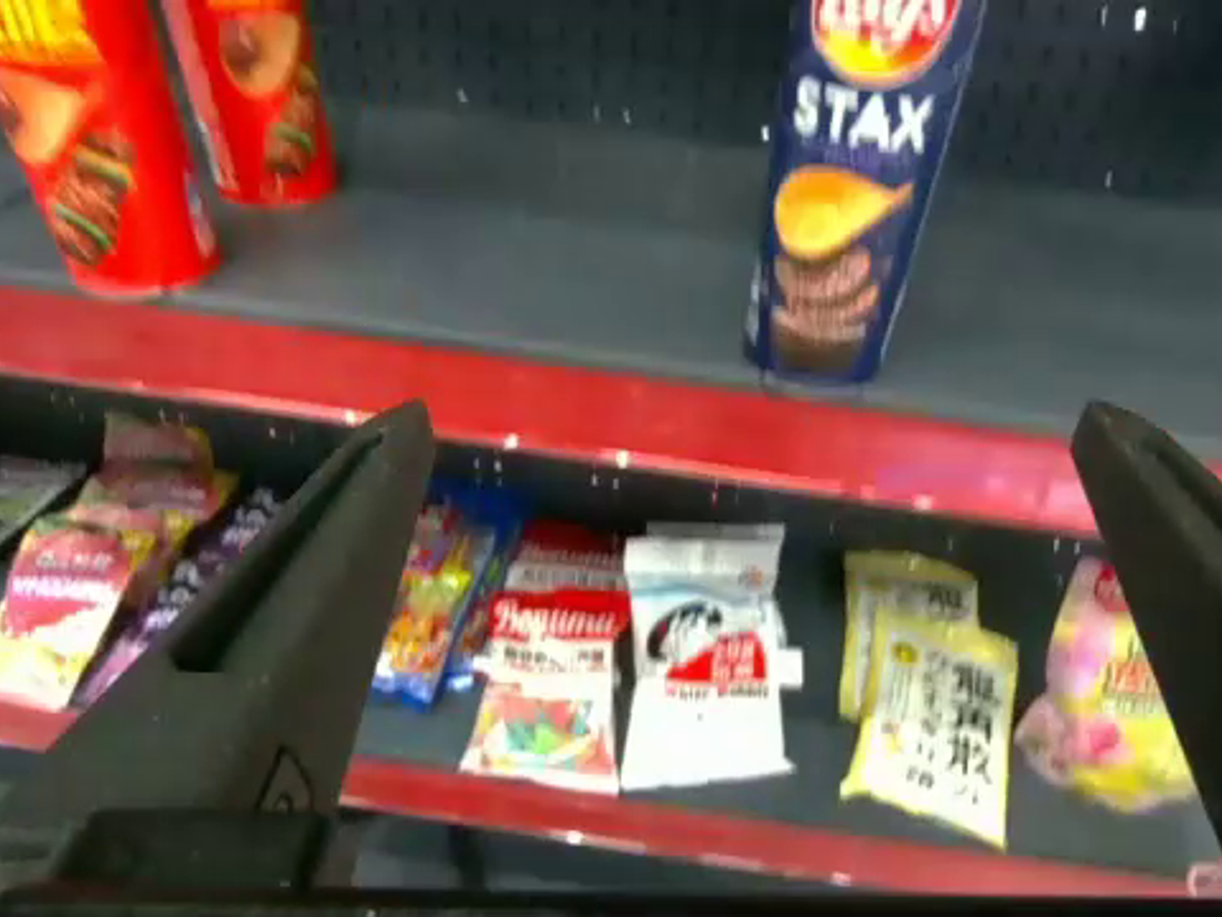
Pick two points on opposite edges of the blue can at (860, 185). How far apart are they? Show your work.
True size: about 6.3 cm
Edge pixels: (770, 169), (931, 198)
Size in the image = sqrt((931 - 770)^2 + (198 - 169)^2) = 164 px
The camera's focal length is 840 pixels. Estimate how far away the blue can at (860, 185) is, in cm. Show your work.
Depth = focal length * true size / size in the image = 840 * 6.3 / 164 = 32.3 cm
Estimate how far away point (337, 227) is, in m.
0.460
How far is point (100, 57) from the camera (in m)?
0.326
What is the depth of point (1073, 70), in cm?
55.9
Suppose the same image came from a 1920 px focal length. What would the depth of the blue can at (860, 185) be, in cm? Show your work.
Depth = focal length * true size / size in the image = 1920 * 6.3 / 164 = 73.8 cm
